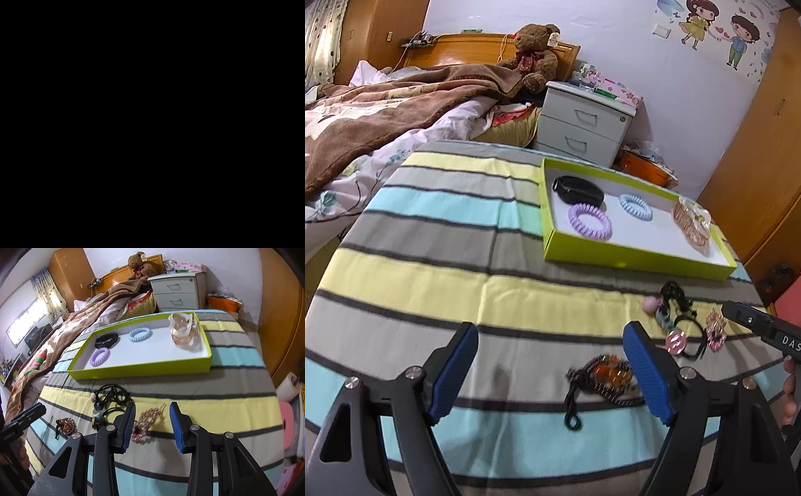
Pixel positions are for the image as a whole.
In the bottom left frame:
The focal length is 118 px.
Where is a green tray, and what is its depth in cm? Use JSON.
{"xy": [141, 370], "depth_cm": 17.1}
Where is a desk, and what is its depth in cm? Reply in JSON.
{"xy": [238, 416], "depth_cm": 11.0}
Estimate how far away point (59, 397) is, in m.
0.215
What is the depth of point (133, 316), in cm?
82.2
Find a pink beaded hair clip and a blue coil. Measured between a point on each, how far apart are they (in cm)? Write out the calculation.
Pink beaded hair clip: pixel (146, 421), depth ≈ 13.7 cm
Blue coil: pixel (140, 334), depth ≈ 26.9 cm
Offset across the image ≈ 15.8 cm
Depth offset = 26.9 - 13.7 = 13.2 cm
Total distance = √(offset across the image² + depth offset²) = √(15.8² + 13.2²) = 20.6 cm
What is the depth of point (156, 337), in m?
0.242
